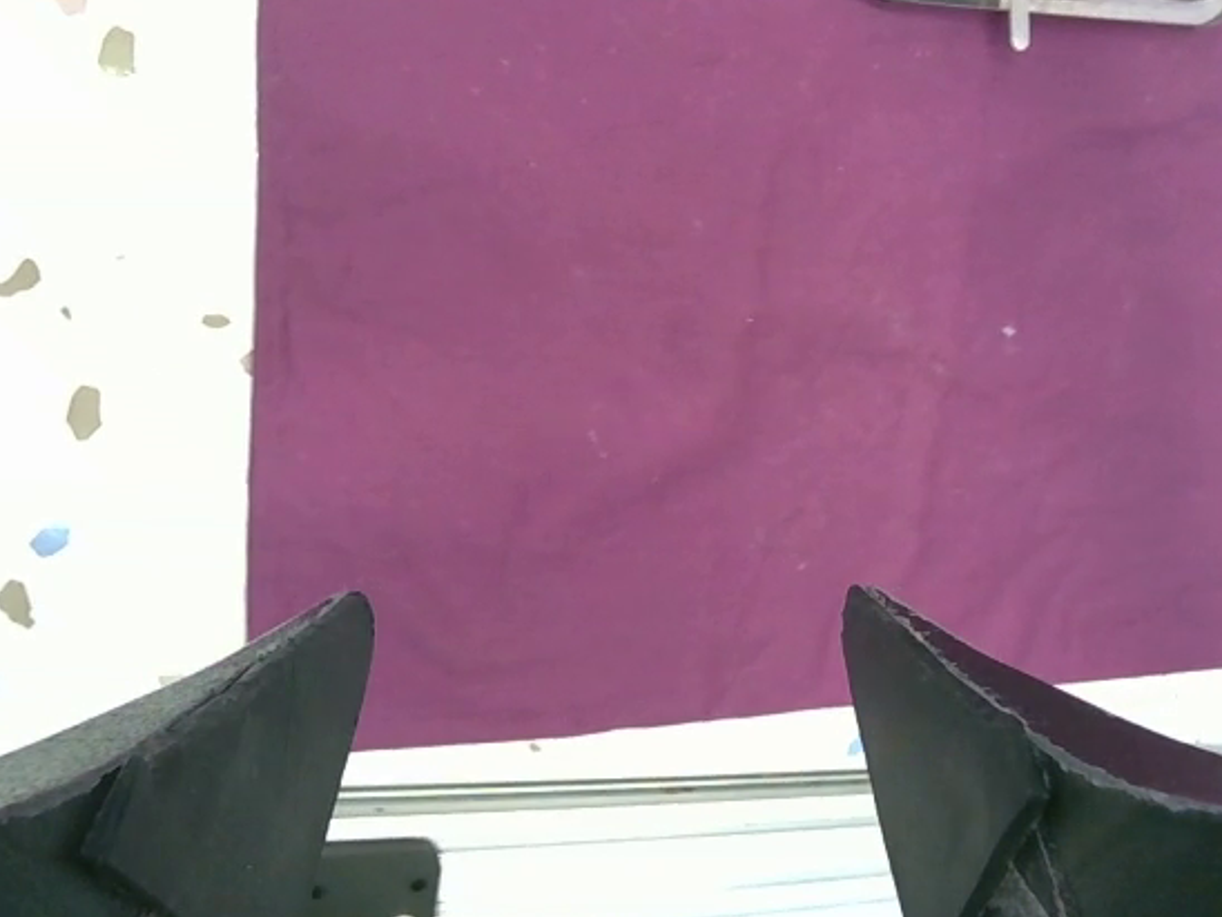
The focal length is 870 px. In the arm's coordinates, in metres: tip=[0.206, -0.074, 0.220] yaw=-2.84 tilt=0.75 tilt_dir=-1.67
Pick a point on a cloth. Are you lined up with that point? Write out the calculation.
Cloth: pixel (710, 293)
Spot straight below the gripper: (447, 434)
Gap right in the picture ≈ 0.111 m
Gap up in the picture ≈ 0.056 m
Picture right, in the arm's axes = (cos(yaw), sin(yaw)) = (cos(-2.84), sin(-2.84)) = (-0.955, -0.297)
Picture up, in the arm's axes = (-sin(yaw), cos(yaw)) = (0.297, -0.955)
Move = gap right × picture right + gap up × picture up = 0.111 × (-0.955, -0.297) + 0.056 × (0.297, -0.955) = (-0.089, -0.086) m
Goal = tip + move = (0.206, -0.074) + (-0.089, -0.086) = (0.117, -0.160) m
Length of the move = √((-0.089)² + (-0.086)²) = 0.124 m
Lined up (within 0.02 m)? 0.124 ≥ 0.02, so no
